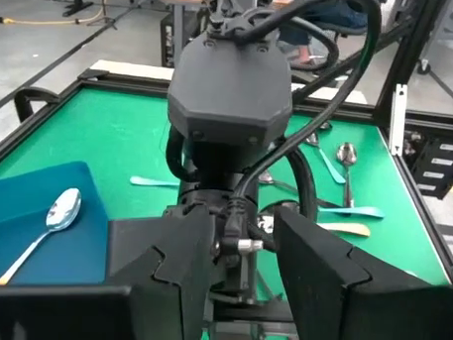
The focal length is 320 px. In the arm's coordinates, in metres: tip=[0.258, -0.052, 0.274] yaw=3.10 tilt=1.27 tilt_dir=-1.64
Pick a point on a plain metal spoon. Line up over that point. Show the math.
Plain metal spoon: at (62, 212)
Going straight down, the gripper lands at: (219, 329)
Offset right in the picture ≈ -0.194 m
Offset up in the picture ≈ 0.234 m
Picture right, in the arm's axes = (cos(yaw), sin(yaw)) = (cos(3.10), sin(3.10)) = (-0.999, 0.042)
Picture up, in the arm's axes = (-sin(yaw), cos(yaw)) = (-0.042, -0.999)
Move = offset right × picture right + offset up × picture up = -0.194 × (-0.999, 0.042) + 0.234 × (-0.042, -0.999) = (0.184, -0.242) m
Target = tip + move = (0.258, -0.052) + (0.184, -0.242) = (0.442, -0.294) m
Length of the move = √(0.184² + (-0.242)²) = 0.304 m
Lined up before the move (within 0.02 m)? 0.304 ≥ 0.02, so no
